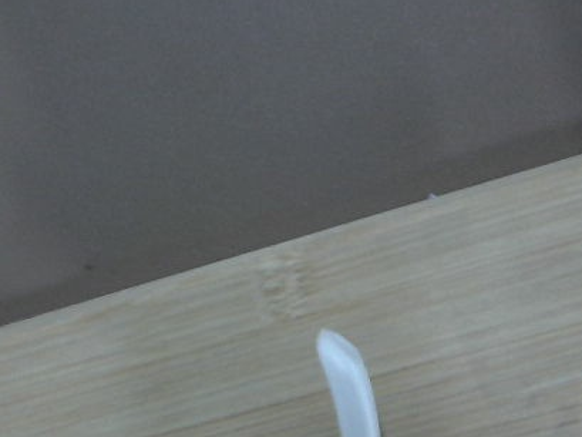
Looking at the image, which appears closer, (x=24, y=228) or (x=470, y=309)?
(x=470, y=309)

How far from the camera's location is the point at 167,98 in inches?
7.88

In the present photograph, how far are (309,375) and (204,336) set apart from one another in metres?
0.032

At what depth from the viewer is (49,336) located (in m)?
0.196

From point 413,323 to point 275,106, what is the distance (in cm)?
7.5

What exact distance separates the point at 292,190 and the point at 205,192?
27mm

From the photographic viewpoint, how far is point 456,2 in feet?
0.615

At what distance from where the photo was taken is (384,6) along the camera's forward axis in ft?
0.622

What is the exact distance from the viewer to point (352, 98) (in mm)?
195

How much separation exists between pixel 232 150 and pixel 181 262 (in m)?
0.039

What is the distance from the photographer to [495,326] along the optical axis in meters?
0.183

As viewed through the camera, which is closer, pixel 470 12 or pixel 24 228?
pixel 470 12

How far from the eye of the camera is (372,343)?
18.7cm

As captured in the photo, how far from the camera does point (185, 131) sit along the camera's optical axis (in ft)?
0.660

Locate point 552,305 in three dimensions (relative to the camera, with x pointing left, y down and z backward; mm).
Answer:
(-72, 24, -181)

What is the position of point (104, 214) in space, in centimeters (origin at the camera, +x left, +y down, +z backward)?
(5.8, -0.1, -20.7)

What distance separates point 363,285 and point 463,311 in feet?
0.093

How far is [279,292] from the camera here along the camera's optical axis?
18.8 cm

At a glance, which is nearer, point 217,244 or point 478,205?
point 478,205

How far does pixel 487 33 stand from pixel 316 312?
0.095 metres

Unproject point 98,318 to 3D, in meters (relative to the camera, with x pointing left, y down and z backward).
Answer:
(0.055, 0.029, -0.194)
